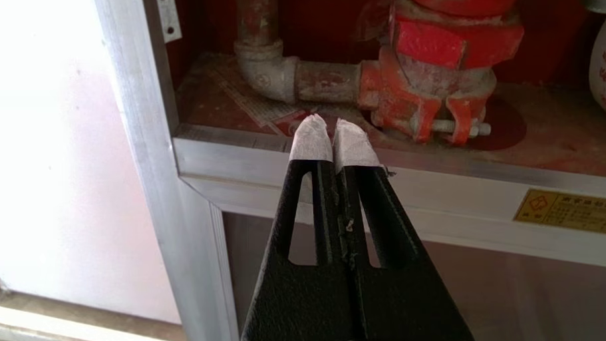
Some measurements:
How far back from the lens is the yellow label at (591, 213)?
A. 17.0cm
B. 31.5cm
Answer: B
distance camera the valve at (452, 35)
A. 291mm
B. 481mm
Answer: A
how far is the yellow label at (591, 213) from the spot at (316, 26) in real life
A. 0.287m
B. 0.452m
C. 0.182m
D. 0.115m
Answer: A
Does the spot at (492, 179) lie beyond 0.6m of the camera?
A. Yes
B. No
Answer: B
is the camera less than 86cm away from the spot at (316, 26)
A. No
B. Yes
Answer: B
